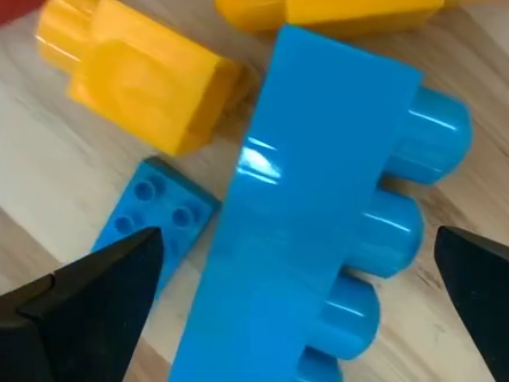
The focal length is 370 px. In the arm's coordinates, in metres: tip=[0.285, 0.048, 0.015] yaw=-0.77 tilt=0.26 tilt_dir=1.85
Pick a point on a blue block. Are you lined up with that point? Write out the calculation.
Blue block: at (298, 232)
Where the gripper would land: (305, 243)
Offset right in the image ≈ -0.002 m
Offset up in the image ≈ 0.004 m
Image right, in the arm's axes = (cos(yaw), sin(yaw)) = (cos(-0.77), sin(-0.77)) = (0.718, -0.696)
Image up, in the arm's axes = (-sin(yaw), cos(yaw)) = (0.696, 0.718)
Move = offset right * image right + offset up * image up = -0.002 * (0.718, -0.696) + 0.004 * (0.696, 0.718) = (0.001, 0.004) m
Target = tip + move = (0.285, 0.048) + (0.001, 0.004) = (0.286, 0.052) m
Length of the move = sqrt(0.001^2 + 0.004^2) = 0.004 m
Lined up (within 0.02 m)? 0.004 < 0.02, so yes
